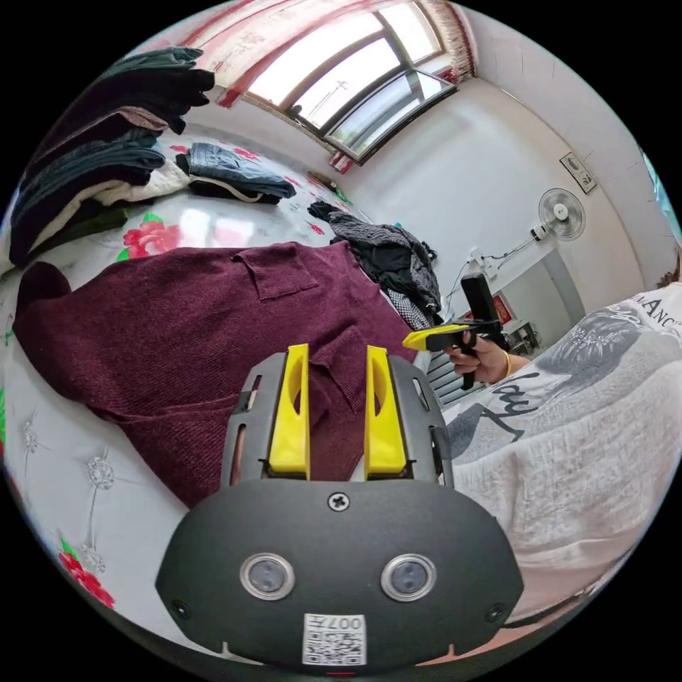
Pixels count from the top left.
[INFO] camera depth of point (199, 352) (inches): 8.5
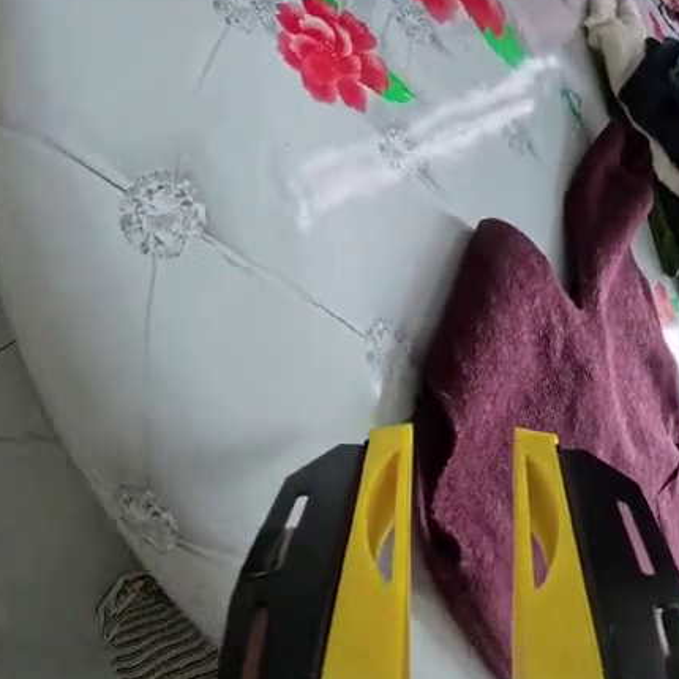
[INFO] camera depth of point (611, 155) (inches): 15.2
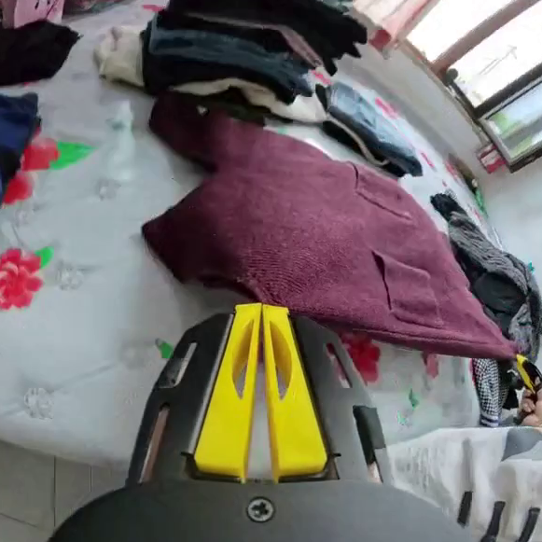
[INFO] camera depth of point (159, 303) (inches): 11.7
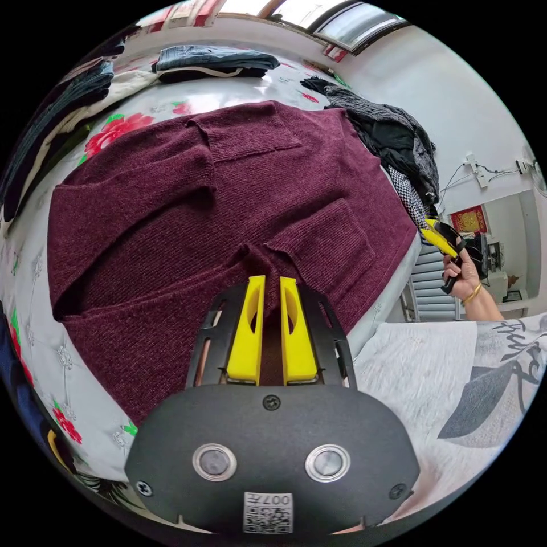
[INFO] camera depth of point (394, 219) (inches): 14.0
